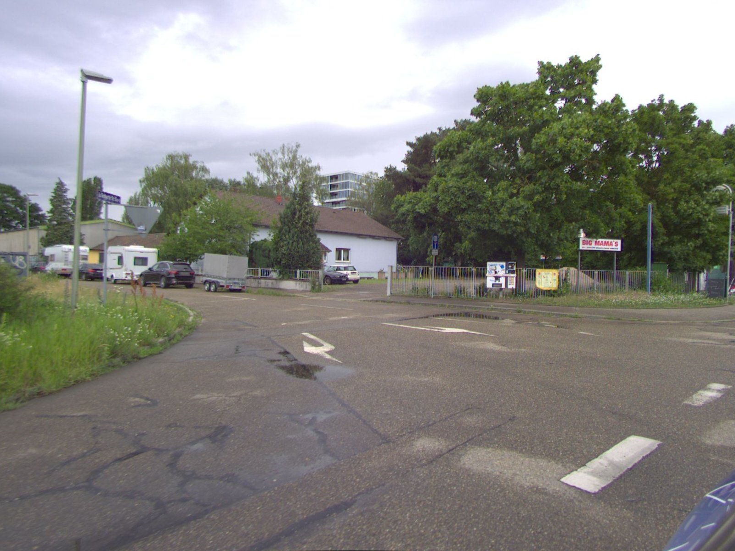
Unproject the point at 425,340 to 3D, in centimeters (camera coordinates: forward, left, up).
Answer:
(957, -120, -129)

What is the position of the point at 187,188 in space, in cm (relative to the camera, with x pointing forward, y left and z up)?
(6814, 2737, 1276)

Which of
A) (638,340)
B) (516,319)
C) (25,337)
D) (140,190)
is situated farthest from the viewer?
(140,190)

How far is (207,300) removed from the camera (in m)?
19.4

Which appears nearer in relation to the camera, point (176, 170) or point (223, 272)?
point (223, 272)

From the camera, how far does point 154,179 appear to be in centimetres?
6848

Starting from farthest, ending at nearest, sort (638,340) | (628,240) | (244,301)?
(628,240) > (244,301) > (638,340)

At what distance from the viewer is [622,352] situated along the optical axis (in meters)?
8.32

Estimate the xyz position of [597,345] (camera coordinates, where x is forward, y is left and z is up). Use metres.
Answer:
(9.11, -4.50, -1.31)

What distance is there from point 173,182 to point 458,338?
2730 inches

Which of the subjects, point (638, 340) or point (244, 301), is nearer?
point (638, 340)

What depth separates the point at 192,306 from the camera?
56.8ft

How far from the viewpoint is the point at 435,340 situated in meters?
9.53

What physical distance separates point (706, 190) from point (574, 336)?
54.6 ft

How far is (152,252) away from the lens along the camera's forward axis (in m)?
32.3

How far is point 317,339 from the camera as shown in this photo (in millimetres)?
9592

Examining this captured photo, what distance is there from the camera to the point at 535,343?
9210mm

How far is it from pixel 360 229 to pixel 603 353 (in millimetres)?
39744

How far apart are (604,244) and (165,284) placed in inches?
936

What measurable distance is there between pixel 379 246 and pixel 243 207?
19212mm

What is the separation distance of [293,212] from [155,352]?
62.6 feet

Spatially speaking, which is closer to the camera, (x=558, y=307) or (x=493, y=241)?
(x=558, y=307)

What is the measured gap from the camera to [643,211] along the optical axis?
71.9 feet
